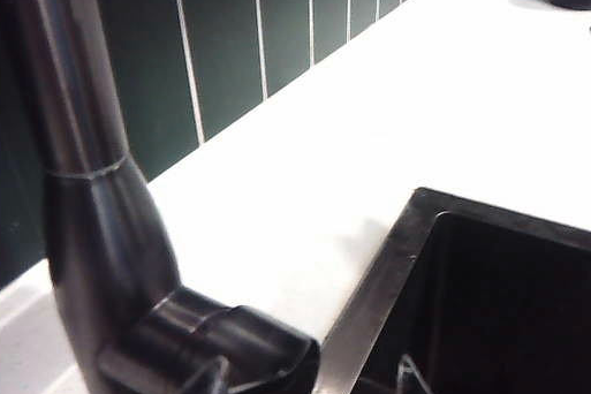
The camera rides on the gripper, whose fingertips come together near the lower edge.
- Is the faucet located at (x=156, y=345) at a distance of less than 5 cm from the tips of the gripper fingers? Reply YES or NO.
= NO.
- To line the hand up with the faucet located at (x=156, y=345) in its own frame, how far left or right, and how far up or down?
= Left 6.1 cm and down 5.9 cm.
